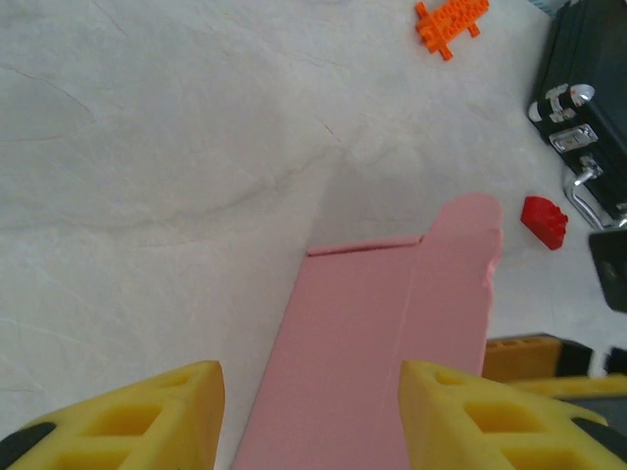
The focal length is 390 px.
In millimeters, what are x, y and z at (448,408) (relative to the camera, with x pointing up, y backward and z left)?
(-30, -66, -24)

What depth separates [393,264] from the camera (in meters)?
0.193

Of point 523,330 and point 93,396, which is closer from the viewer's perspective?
point 93,396

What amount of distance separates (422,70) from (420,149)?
0.266 ft

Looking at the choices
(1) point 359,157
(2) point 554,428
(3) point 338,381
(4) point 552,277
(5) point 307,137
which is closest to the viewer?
(2) point 554,428

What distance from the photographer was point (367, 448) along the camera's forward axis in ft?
0.511

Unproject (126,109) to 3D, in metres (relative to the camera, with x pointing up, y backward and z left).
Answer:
(0.074, -0.223, 0.106)

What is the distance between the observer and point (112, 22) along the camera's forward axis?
0.226m

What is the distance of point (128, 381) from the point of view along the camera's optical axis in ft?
0.673

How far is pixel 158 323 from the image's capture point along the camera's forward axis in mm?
216

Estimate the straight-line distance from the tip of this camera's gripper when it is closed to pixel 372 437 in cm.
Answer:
8.4

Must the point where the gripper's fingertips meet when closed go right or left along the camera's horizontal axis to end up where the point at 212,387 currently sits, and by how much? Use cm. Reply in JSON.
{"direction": "left", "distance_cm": 2.2}

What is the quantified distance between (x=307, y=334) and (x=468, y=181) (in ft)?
0.796

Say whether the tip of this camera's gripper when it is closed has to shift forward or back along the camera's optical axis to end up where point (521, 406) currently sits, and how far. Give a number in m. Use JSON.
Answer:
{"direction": "back", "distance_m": 0.025}

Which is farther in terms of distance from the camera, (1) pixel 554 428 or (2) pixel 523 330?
(2) pixel 523 330

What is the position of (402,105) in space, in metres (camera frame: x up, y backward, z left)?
(0.117, -0.341, -0.084)

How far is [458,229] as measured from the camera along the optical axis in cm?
17.1

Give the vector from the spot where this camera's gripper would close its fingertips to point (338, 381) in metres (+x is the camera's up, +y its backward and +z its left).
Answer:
(-0.035, -0.093, -0.014)

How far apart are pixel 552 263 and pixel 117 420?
18.67 inches

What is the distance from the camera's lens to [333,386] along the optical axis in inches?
7.35

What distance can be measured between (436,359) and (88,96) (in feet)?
0.736

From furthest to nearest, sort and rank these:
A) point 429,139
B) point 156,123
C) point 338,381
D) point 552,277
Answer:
point 552,277 > point 429,139 > point 156,123 > point 338,381

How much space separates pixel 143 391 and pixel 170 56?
227mm

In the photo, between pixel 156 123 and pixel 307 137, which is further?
pixel 307 137

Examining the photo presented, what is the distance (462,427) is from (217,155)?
221 mm

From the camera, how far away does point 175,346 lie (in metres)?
0.219

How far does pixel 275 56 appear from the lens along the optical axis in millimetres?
280
